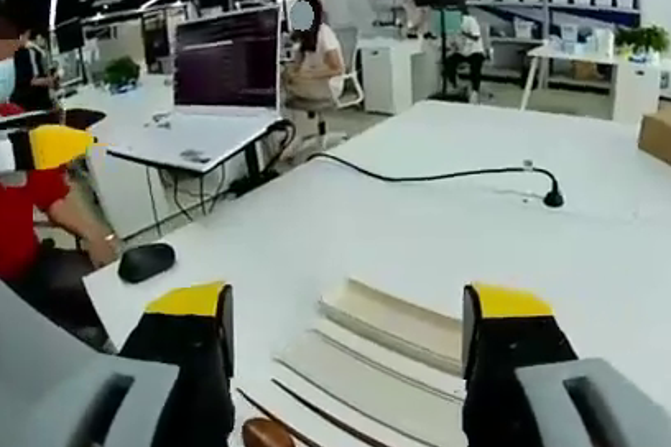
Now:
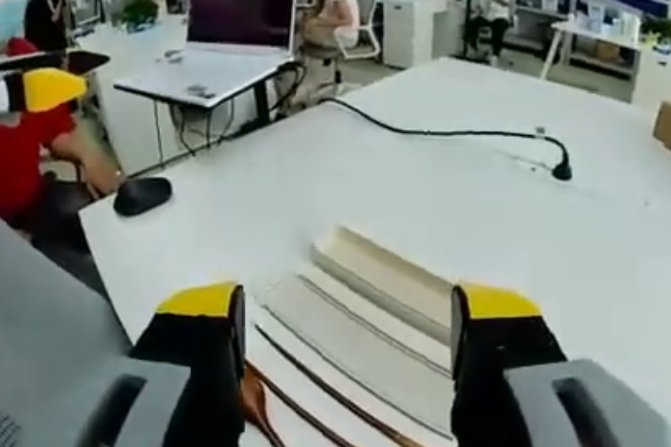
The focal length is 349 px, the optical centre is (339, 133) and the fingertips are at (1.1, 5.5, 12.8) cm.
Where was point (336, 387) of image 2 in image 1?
[361, 429]
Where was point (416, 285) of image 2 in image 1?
[428, 326]
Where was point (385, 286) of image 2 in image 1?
[397, 331]
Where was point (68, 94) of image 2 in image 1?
[76, 151]
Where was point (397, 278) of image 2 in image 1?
[408, 322]
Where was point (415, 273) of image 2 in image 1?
[425, 316]
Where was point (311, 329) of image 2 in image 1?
[330, 379]
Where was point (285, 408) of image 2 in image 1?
out of view
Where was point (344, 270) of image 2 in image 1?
[356, 320]
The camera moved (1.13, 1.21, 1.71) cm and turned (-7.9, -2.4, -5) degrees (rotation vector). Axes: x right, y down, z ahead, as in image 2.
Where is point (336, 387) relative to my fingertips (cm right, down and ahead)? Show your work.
Same point in image 1: (361, 429)
Lens distortion: too large to triangulate
Depth by eye ~ 23.8 cm
Right of the camera ~ -0.3 cm
Down from the camera ~ 21.5 cm
Offset = (right, down, depth) - fingertips = (-0.3, 21.5, 23.8) - (1.1, 5.5, 12.8) = (-1.4, 16.0, 11.0) cm
If I closed now, would that point be between the fingertips? no
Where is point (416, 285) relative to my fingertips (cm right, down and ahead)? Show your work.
Same point in image 1: (428, 326)
Lens distortion: too large to triangulate
Depth by eye ~ 32.6 cm
Right of the camera ~ 7.8 cm
Down from the camera ~ 15.5 cm
Offset = (right, down, depth) - fingertips = (7.8, 15.5, 32.6) - (1.1, 5.5, 12.8) = (6.7, 10.0, 19.8) cm
If I closed now, would that point be between the fingertips? no
